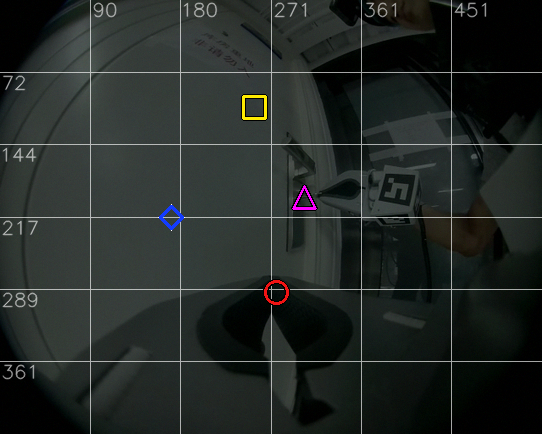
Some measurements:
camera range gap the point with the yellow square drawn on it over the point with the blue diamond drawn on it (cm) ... 12
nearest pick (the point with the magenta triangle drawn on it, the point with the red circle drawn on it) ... point with the red circle drawn on it
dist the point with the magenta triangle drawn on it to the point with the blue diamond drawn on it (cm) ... 30
